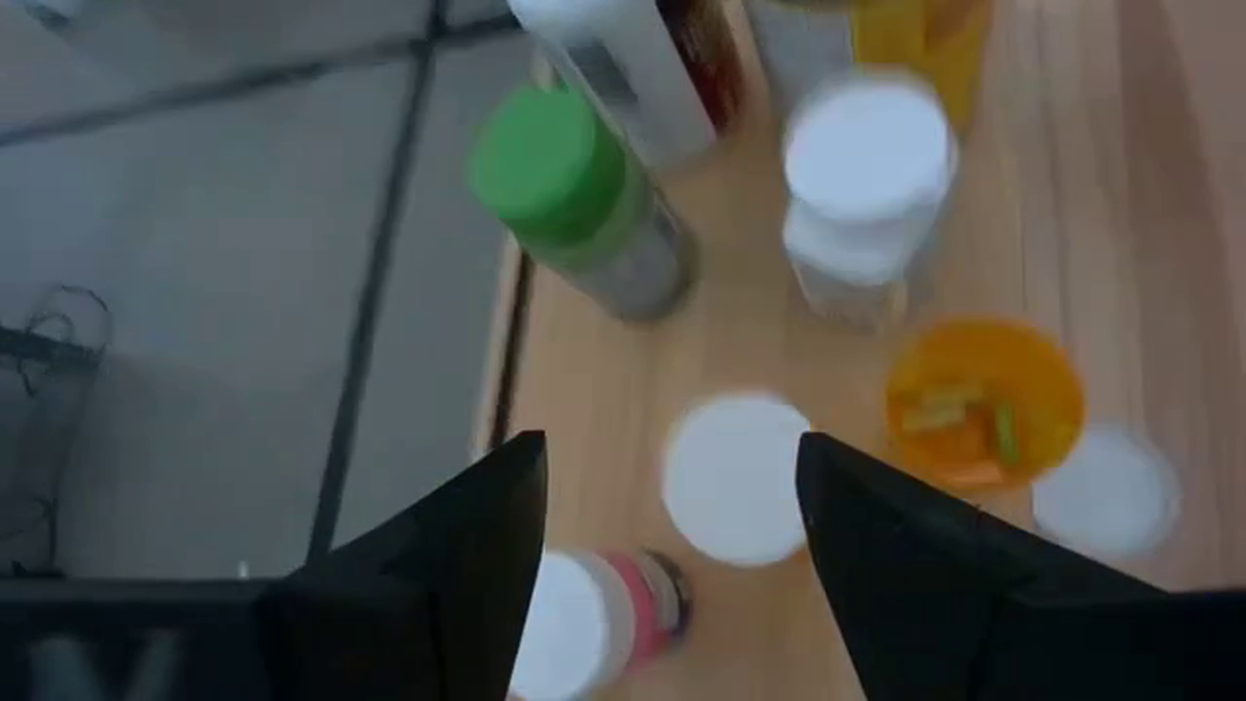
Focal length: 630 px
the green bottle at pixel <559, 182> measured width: 45 mm.
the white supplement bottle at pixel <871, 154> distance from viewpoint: 155 mm.
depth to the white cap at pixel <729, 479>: 169 mm.
